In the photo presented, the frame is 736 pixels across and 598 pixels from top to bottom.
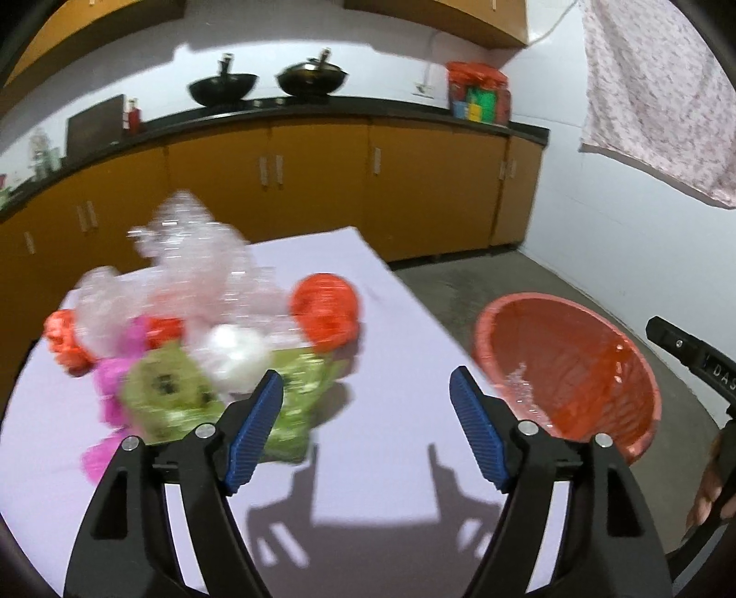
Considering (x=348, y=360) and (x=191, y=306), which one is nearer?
(x=191, y=306)

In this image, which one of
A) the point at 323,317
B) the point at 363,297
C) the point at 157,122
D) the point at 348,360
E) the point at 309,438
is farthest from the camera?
the point at 157,122

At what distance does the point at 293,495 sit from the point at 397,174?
116.7 cm

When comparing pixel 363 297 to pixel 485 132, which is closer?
pixel 363 297

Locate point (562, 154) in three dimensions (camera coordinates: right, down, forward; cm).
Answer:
(114.5, -84.6, 121.4)

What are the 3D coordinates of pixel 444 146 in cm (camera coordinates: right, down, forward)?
(34.4, -68.1, 110.1)

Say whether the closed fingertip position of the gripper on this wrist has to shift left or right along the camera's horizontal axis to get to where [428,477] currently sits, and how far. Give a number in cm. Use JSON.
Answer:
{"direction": "right", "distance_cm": 4.2}

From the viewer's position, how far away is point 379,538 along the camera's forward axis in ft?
0.419

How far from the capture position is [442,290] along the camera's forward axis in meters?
1.300

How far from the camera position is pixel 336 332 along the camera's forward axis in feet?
0.700

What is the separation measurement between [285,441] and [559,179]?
1832 millimetres

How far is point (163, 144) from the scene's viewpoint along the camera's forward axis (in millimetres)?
669

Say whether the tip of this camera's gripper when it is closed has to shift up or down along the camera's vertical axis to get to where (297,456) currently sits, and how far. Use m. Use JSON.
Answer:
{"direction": "down", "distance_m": 0.074}

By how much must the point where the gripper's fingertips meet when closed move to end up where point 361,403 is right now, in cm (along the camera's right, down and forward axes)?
(-0.4, 4.9, 8.6)

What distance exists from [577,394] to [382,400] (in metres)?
0.368

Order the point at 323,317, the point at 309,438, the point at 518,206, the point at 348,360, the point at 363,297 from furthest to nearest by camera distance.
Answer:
1. the point at 518,206
2. the point at 363,297
3. the point at 348,360
4. the point at 323,317
5. the point at 309,438

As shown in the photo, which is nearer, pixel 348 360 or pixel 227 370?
pixel 227 370

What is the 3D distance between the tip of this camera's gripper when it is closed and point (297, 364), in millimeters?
96

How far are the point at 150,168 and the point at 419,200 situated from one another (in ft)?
3.671

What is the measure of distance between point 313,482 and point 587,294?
174.2 centimetres

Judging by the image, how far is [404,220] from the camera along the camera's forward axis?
48.98 inches

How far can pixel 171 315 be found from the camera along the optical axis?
18.5cm

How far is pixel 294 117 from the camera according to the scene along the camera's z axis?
82.3cm

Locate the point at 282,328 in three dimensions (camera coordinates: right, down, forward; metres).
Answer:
(-0.075, 0.026, 0.241)

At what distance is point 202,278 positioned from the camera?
0.644 feet

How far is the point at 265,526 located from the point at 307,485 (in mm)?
42

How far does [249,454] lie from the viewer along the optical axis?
0.236 feet
